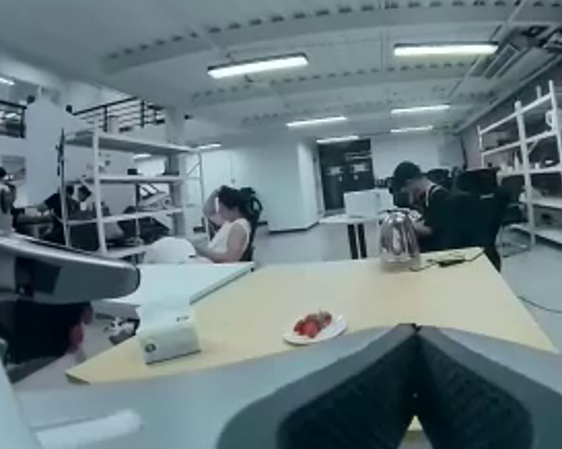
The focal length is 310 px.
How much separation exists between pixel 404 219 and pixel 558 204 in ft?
9.175

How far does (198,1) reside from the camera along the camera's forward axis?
256.6 cm

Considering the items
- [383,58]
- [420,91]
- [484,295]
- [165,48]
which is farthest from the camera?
[420,91]

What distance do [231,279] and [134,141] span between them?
2.907 m

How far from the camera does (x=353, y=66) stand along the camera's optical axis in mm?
4097

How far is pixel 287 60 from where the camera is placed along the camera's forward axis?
3.116 m

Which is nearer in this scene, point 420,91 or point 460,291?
point 460,291

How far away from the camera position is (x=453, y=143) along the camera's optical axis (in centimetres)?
444.0

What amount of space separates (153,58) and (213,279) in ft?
10.049

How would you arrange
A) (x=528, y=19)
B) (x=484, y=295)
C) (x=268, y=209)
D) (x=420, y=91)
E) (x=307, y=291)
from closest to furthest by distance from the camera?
(x=484, y=295)
(x=307, y=291)
(x=528, y=19)
(x=420, y=91)
(x=268, y=209)

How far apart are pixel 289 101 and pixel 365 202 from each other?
9.239ft

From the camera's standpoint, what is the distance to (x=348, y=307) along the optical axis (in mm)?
851

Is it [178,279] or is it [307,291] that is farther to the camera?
[178,279]

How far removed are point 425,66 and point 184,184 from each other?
4039 mm

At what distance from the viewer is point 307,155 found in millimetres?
5343

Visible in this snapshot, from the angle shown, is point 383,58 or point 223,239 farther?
point 383,58

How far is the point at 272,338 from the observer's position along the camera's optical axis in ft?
2.498

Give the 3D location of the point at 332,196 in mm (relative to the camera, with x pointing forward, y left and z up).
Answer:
(5335, -850, 466)

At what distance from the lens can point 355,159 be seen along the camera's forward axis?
201.38 inches

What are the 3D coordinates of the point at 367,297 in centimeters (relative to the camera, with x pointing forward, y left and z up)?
(90.0, -24.0, -22.0)

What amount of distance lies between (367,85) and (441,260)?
396.5 cm

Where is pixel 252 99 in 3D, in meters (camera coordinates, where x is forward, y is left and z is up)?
(4.965, 0.543, 1.939)

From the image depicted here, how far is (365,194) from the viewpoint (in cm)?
304.0
